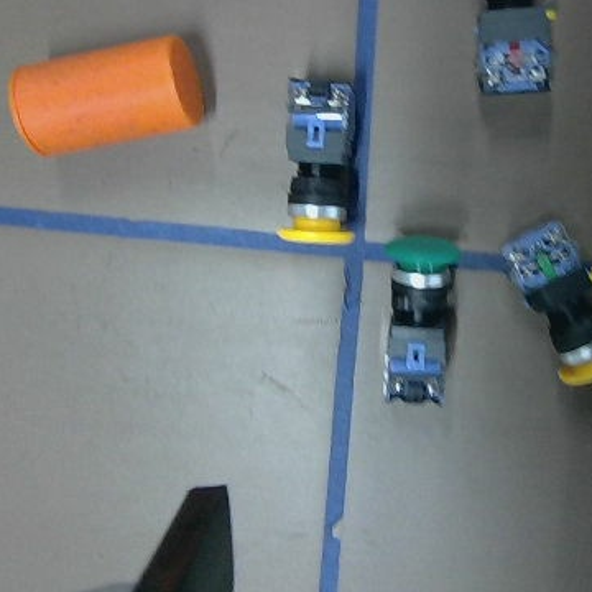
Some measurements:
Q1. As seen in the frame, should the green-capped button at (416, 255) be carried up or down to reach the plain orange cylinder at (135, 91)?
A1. up

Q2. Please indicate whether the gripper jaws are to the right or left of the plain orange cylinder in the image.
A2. right

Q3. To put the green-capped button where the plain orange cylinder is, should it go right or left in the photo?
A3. left

